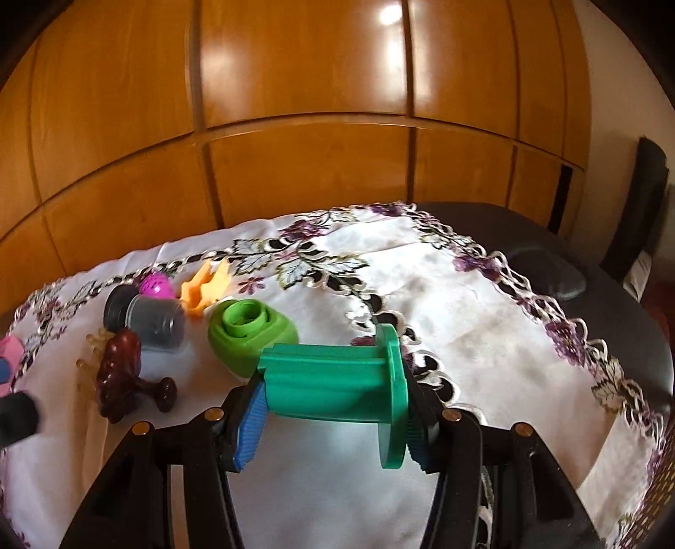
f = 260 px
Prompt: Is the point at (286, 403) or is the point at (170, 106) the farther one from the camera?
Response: Between the point at (286, 403) and the point at (170, 106), the greater distance from the camera belongs to the point at (170, 106).

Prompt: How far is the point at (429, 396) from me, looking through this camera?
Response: From the lens, the point at (429, 396) is about 8.7 centimeters away.

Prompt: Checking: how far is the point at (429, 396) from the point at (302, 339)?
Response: The point at (429, 396) and the point at (302, 339) are 11.9 centimeters apart.

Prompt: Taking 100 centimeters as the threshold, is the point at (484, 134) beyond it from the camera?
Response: no

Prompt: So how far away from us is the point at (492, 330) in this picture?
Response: Along the camera's viewing axis, the point at (492, 330) is 18.4 centimeters out.

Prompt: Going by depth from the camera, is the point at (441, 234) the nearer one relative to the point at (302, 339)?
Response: no

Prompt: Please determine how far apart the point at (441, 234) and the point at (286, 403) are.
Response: Taking depth into account, the point at (441, 234) and the point at (286, 403) are 31.6 centimeters apart.

